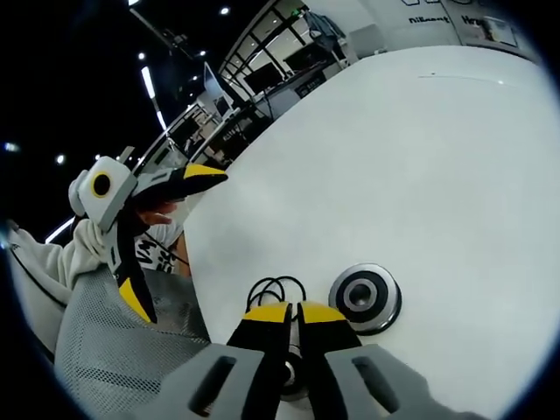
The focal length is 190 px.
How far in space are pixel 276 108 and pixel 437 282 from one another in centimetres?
235.4

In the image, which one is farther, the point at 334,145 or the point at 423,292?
the point at 334,145

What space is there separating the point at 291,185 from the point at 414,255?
18.2cm

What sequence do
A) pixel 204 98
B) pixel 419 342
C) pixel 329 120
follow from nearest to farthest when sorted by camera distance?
pixel 419 342 → pixel 329 120 → pixel 204 98

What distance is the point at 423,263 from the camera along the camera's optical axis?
0.305ft

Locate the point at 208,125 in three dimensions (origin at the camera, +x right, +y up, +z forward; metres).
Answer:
(-1.740, 1.944, 3.436)

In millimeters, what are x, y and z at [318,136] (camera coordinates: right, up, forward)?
(53, 138, 301)

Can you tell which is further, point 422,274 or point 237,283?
point 237,283

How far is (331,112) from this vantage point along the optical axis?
0.348 metres

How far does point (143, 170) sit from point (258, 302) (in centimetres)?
563.0

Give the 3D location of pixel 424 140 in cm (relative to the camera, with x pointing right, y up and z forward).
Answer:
(14.7, 8.1, 14.9)

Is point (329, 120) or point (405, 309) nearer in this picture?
point (405, 309)

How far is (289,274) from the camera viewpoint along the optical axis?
0.158 metres

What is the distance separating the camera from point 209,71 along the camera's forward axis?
47.3 cm

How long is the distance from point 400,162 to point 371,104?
191 mm

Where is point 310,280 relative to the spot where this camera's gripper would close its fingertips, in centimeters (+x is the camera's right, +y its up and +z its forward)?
(1.3, 1.0, 1.5)

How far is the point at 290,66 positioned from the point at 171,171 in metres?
3.280

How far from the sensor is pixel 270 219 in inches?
8.97

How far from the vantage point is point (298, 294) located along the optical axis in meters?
0.139

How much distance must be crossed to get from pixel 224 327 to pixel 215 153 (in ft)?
11.927

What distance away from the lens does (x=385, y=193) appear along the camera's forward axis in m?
0.147

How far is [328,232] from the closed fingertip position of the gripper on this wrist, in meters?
0.066

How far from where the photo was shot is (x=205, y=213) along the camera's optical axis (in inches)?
16.14

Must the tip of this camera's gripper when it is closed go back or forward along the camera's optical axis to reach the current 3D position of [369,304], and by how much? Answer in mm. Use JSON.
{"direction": "back", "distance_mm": 40}

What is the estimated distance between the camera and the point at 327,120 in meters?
0.328

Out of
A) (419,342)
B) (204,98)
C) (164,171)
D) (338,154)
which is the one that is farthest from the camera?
(204,98)

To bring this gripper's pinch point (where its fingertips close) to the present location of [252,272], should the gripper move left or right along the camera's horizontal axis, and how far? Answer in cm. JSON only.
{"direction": "left", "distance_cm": 4.2}
